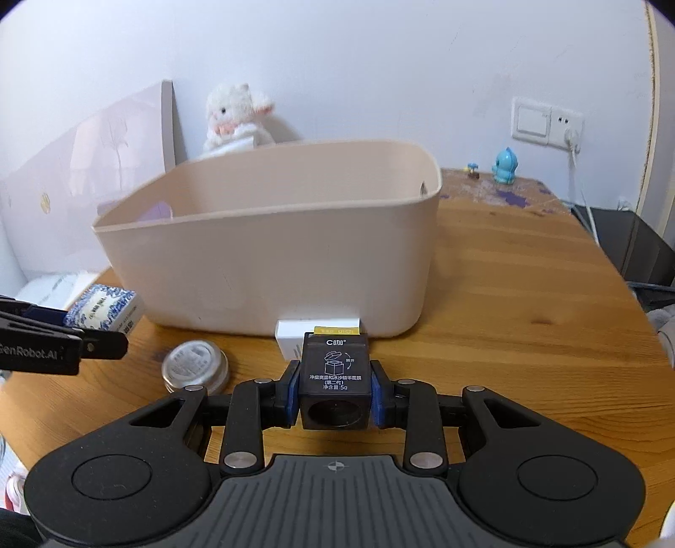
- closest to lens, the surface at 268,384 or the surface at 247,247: The surface at 268,384.
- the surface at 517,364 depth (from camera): 21 centimeters.
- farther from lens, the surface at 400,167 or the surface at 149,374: The surface at 400,167.
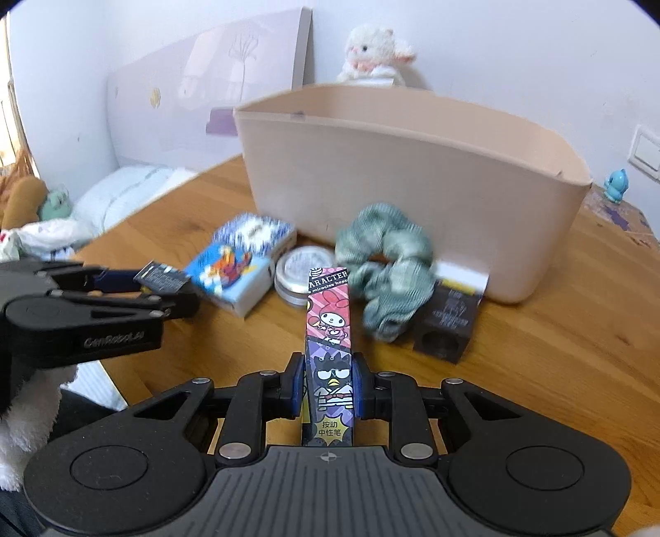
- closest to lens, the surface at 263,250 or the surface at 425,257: The surface at 425,257.
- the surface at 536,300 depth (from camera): 23 centimeters.
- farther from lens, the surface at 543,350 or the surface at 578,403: The surface at 543,350.
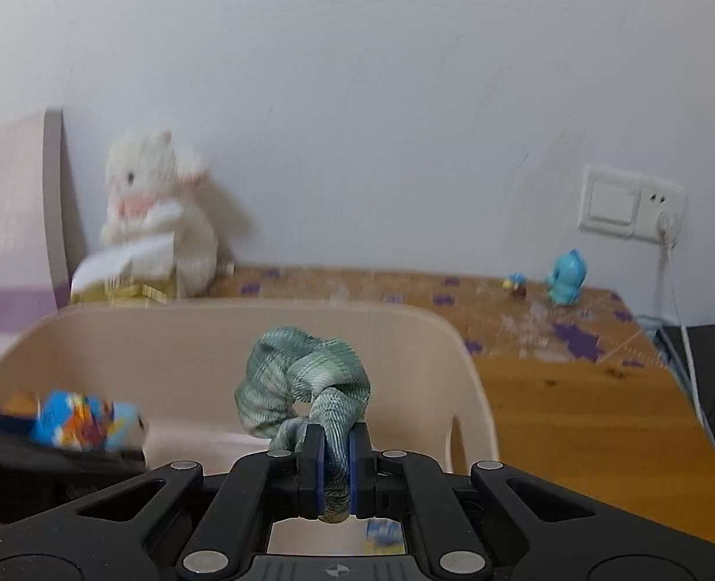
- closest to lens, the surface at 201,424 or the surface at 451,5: The surface at 201,424.
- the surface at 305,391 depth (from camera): 15 centimeters.
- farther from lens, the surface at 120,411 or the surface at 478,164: The surface at 478,164.
